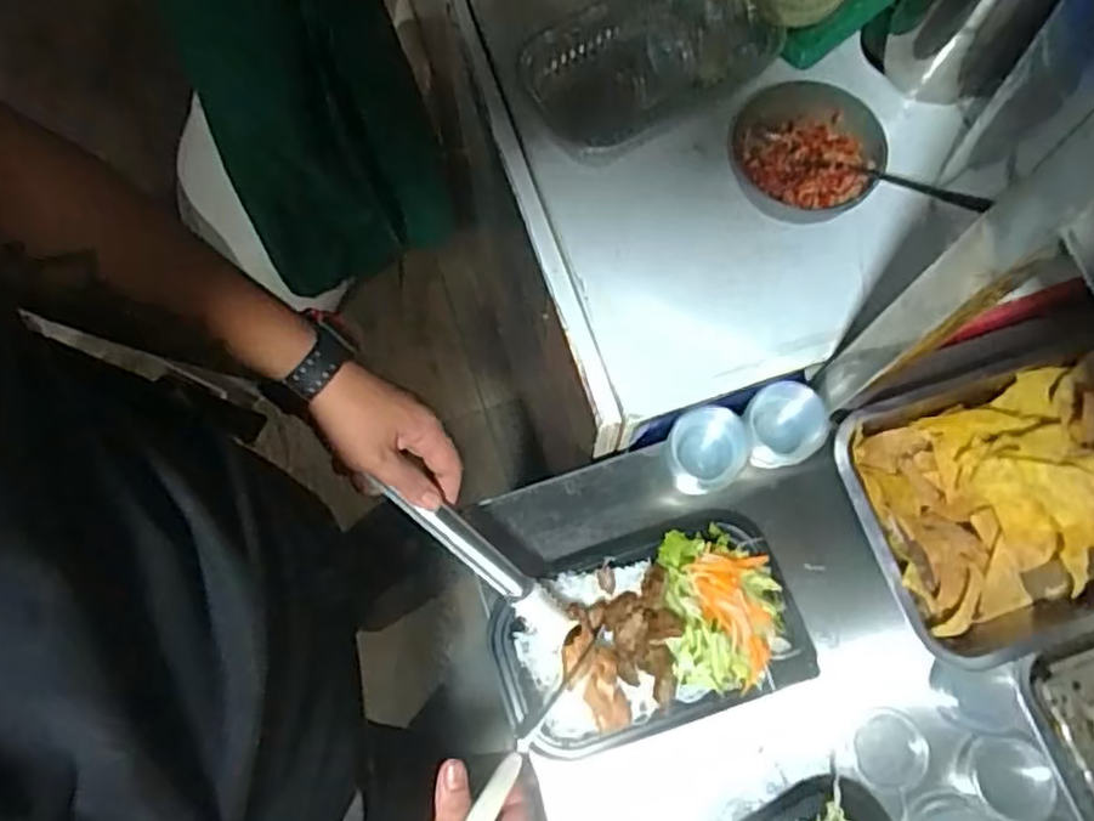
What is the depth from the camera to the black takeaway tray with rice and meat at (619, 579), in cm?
58.5
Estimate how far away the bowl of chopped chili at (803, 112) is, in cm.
62.8
